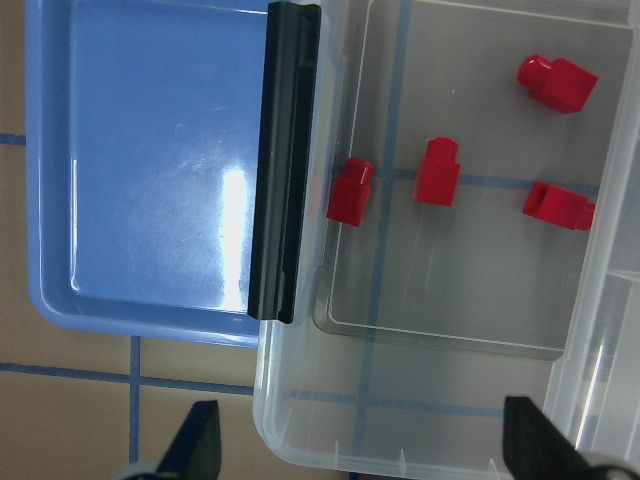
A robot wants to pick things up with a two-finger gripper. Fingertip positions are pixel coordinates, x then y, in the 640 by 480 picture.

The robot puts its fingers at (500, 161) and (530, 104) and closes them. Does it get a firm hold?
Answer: No

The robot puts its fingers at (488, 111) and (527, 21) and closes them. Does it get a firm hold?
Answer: No

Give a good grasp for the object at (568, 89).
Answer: [[529, 112], [562, 54]]

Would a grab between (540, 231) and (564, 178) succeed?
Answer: Yes

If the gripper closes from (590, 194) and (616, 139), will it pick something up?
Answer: No

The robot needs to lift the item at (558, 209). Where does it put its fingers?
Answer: [[545, 233], [568, 179]]

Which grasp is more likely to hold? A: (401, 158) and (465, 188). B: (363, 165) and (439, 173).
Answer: A

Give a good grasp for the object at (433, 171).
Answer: [[403, 164], [462, 174]]

